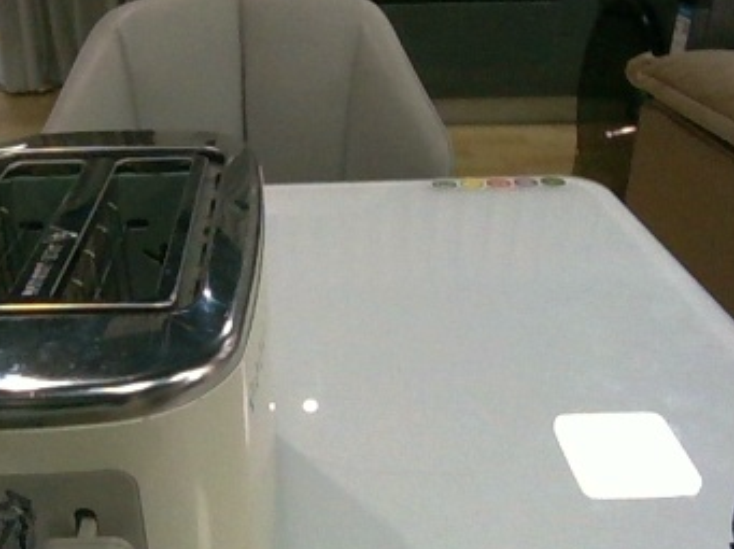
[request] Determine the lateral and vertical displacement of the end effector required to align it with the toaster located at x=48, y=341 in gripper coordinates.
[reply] 3.2 in left, then 2.8 in down
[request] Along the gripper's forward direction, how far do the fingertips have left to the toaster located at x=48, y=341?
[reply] 5.9 in
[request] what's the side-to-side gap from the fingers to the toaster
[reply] 3.2 in left
